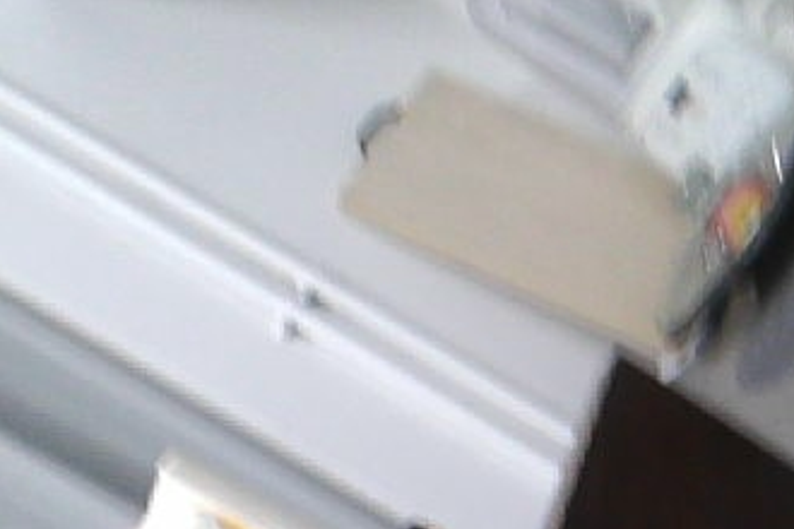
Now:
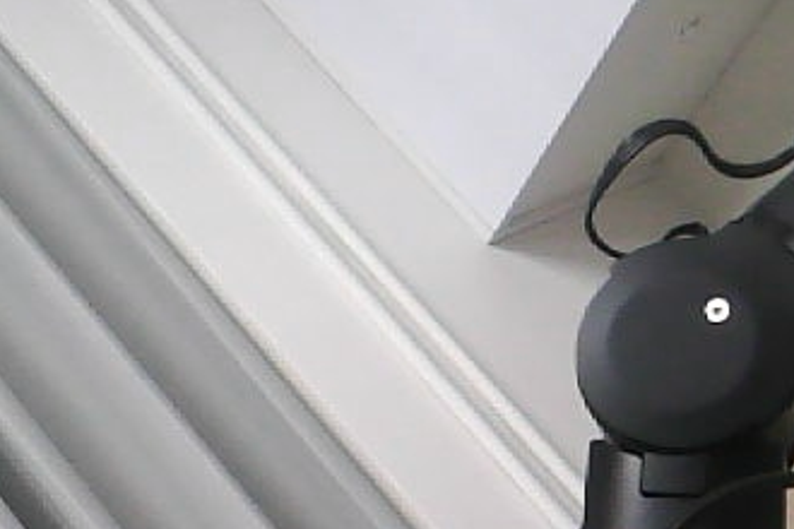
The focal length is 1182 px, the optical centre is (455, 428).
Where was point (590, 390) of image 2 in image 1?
moved
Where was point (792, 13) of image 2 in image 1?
out of view
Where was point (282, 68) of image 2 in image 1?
out of view
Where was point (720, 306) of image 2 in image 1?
moved
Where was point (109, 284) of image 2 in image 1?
out of view
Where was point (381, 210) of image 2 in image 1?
out of view
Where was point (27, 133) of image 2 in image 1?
out of view
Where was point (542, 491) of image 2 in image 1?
[186, 239]
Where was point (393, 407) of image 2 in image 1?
out of view
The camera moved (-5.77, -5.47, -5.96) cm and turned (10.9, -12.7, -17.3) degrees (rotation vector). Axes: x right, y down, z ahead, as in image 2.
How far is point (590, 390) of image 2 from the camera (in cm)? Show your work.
In image 1: it moved, so can't triangulate
Depth by eye ≈ 29.4 cm
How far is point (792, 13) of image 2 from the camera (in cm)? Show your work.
In image 1: out of view, so can't triangulate
Depth by eye ≈ 129.0 cm
